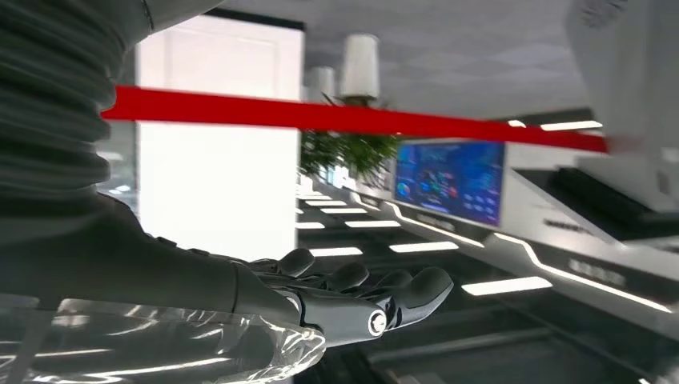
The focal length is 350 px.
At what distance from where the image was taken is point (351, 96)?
2650 mm

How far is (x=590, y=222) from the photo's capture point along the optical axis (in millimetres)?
712
